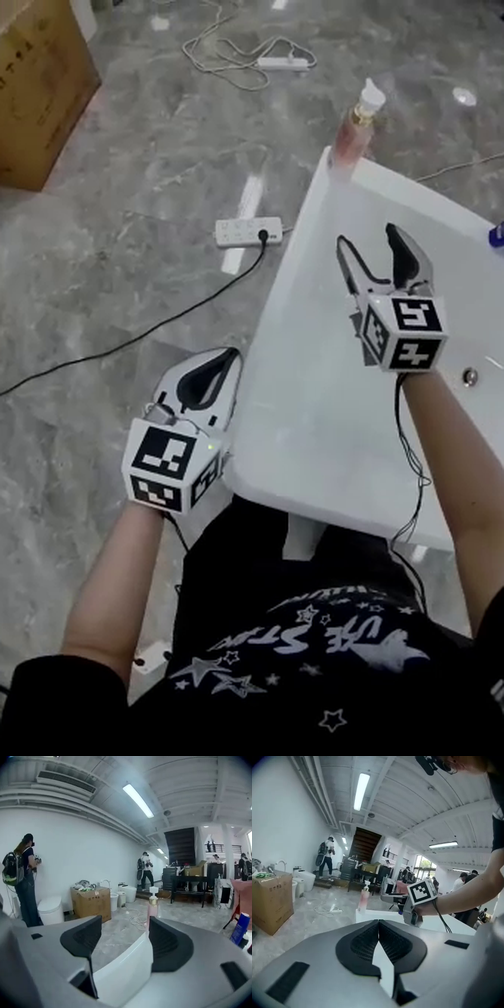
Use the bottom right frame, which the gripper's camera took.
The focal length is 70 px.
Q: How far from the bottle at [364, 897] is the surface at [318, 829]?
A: 335 centimetres.
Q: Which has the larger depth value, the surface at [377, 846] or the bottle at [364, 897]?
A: The surface at [377, 846].
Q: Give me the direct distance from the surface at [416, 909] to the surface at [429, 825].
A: 272 centimetres.
